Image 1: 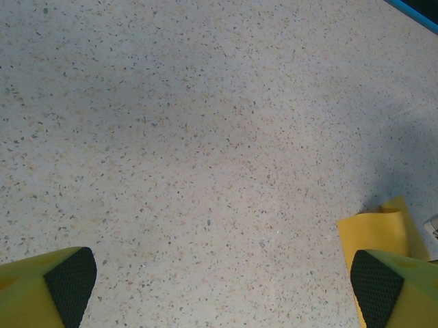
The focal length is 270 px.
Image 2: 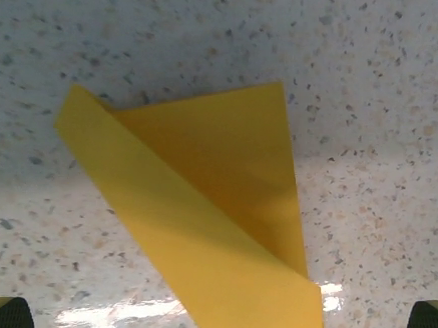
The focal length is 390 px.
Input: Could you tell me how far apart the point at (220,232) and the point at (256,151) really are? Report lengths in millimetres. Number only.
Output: 31
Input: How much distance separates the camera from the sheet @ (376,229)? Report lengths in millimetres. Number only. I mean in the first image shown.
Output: 320
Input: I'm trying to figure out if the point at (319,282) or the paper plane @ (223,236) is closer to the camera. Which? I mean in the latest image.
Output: paper plane @ (223,236)
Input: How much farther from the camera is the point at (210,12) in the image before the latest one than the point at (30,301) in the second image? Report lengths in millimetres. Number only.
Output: 151
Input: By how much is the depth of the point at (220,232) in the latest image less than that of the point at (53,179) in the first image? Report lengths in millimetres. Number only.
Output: 85
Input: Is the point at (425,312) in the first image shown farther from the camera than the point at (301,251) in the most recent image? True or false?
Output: False
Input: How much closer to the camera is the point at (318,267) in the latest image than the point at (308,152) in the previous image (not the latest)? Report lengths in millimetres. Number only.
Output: 166
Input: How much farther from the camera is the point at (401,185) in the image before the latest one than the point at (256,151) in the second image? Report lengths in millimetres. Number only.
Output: 257
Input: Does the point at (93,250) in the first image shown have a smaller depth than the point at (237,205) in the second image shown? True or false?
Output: False
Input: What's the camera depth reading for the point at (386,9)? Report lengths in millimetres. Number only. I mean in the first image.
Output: 454
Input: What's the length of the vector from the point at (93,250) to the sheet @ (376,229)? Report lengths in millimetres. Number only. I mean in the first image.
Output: 310
